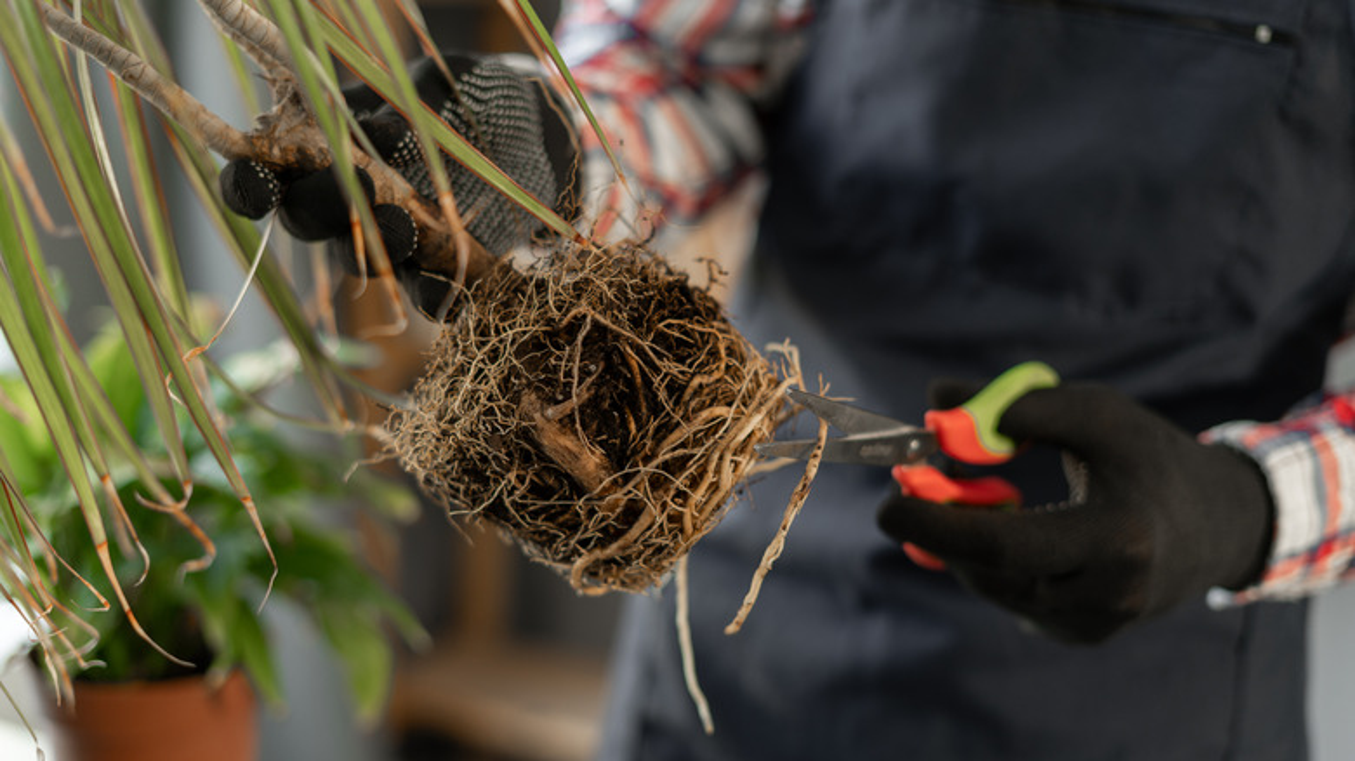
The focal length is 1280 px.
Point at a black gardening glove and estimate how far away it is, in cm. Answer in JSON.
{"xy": [1109, 518], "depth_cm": 50.3}
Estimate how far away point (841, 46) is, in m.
0.648
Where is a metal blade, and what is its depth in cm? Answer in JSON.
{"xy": [862, 449], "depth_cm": 46.5}
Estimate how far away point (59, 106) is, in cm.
32.6
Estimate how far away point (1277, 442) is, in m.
0.549
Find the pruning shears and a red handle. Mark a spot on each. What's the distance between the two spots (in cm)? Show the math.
Pruning shears: pixel (926, 442), depth ≈ 49.9 cm
Red handle: pixel (951, 494), depth ≈ 53.0 cm
Difference across the image ≈ 2.8 cm
Depth difference = 53.0 − 49.9 = 3.1 cm
Distance = √(difference across the image² + depth difference²) = √(2.8² + 3.1²) = 4.2 cm
